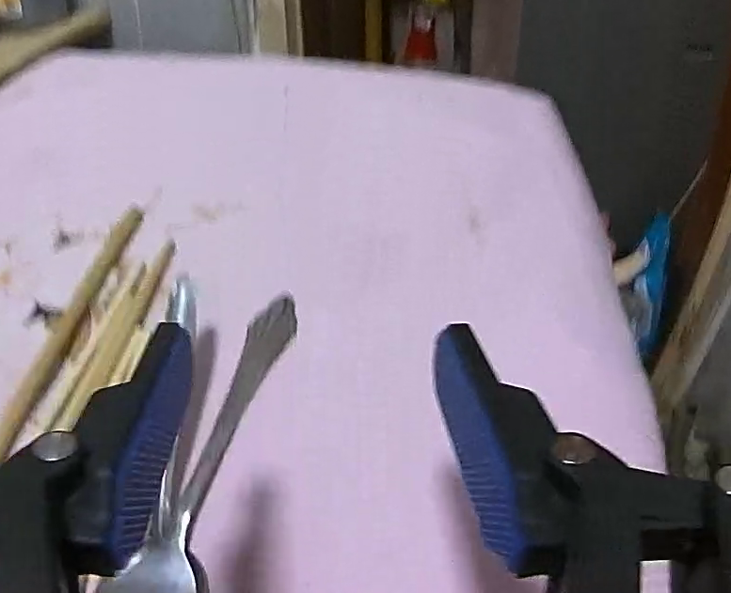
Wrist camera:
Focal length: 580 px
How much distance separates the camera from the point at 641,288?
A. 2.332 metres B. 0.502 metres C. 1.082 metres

C. 1.082 metres

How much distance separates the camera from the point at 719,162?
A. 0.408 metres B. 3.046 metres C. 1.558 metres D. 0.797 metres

D. 0.797 metres

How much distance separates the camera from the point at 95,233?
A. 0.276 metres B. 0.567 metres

A. 0.276 metres

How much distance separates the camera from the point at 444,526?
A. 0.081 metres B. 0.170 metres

B. 0.170 metres

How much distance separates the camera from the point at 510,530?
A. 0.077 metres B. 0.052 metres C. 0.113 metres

A. 0.077 metres

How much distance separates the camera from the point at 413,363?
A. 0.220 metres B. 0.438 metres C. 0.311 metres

A. 0.220 metres

